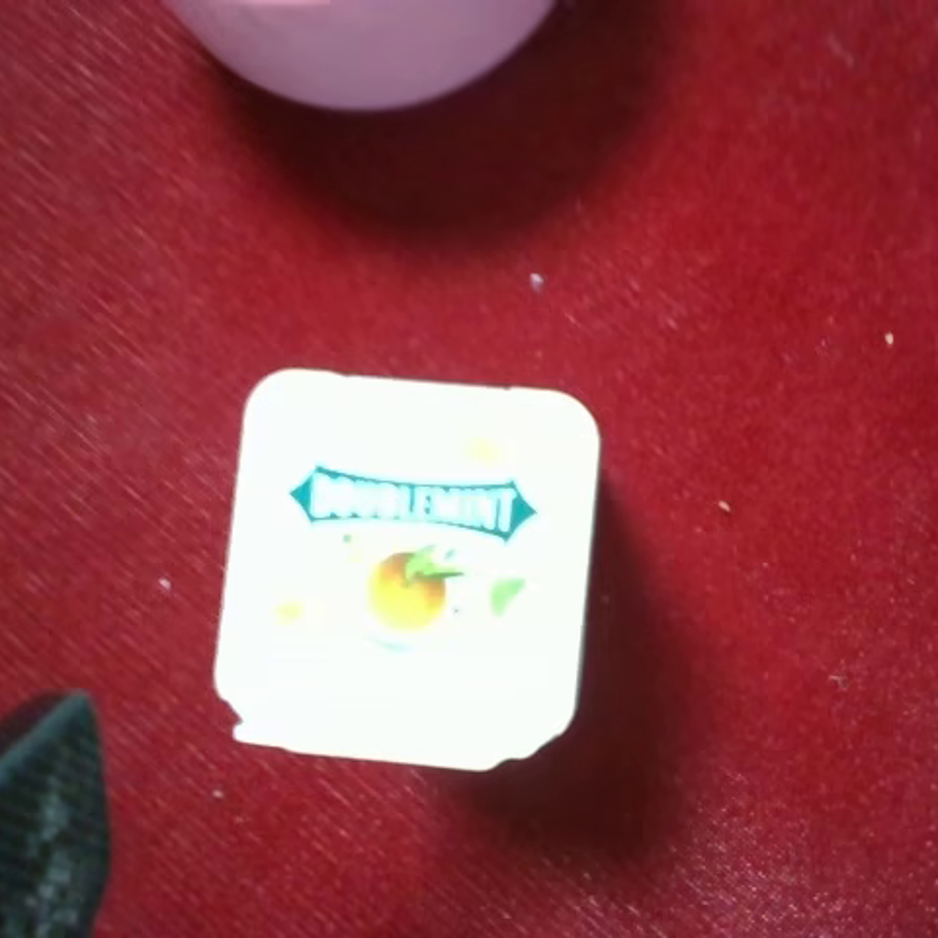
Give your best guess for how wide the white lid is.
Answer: around 4.0 cm
